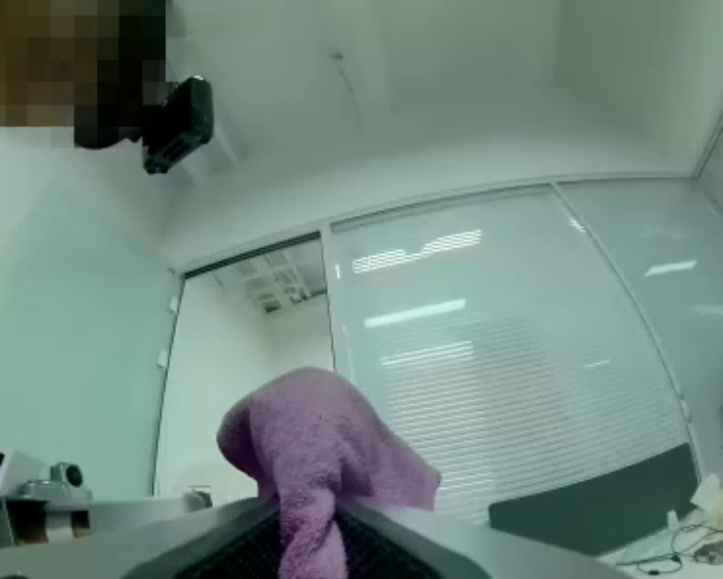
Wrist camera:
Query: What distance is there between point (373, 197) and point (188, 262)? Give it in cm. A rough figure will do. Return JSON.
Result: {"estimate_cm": 114}
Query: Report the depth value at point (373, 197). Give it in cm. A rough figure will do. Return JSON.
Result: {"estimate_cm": 163}
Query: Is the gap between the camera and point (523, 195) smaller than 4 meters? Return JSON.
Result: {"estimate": true}
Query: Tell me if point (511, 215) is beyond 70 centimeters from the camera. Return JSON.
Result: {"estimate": true}
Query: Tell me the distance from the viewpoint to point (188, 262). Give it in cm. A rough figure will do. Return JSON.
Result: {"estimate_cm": 160}
